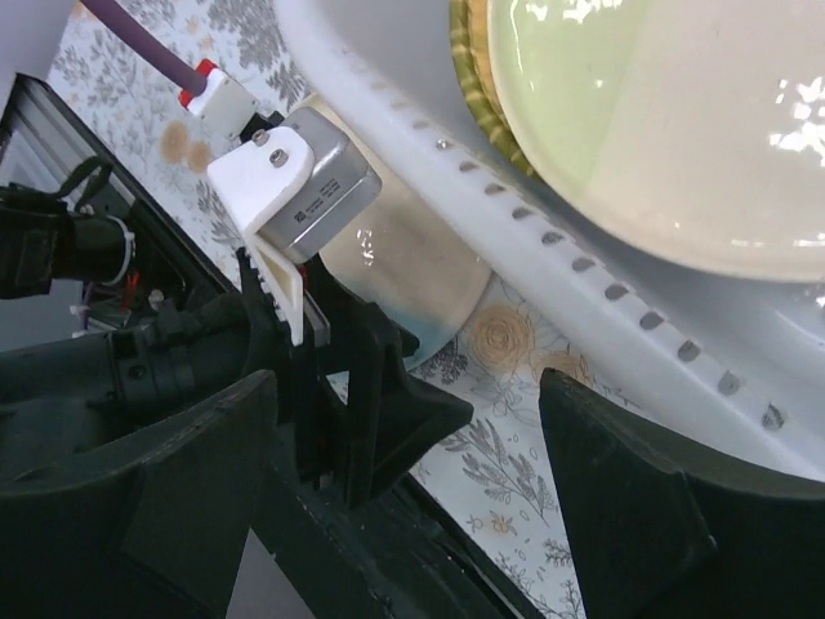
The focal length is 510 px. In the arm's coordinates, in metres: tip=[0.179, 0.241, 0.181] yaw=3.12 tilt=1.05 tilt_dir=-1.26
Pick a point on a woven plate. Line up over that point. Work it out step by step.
Woven plate: at (482, 97)
Where the gripper would land: (551, 370)
Gap right in the picture ≈ 0.000 m
Gap up in the picture ≈ 0.116 m
Picture right, in the arm's axes = (cos(yaw), sin(yaw)) = (cos(3.12), sin(3.12)) = (-1.000, 0.022)
Picture up, in the arm's axes = (-sin(yaw), cos(yaw)) = (-0.022, -1.000)
Move = gap right * picture right + gap up * picture up = 0.000 * (-1.000, 0.022) + 0.116 * (-0.022, -1.000) = (-0.003, -0.116) m
Goal = tip + move = (0.179, 0.241) + (-0.003, -0.116) = (0.176, 0.125) m
Length of the move = sqrt((-0.003)^2 + (-0.116)^2) = 0.116 m
Lined up before moving (within 0.02 m)? 0.116 >= 0.02, so no
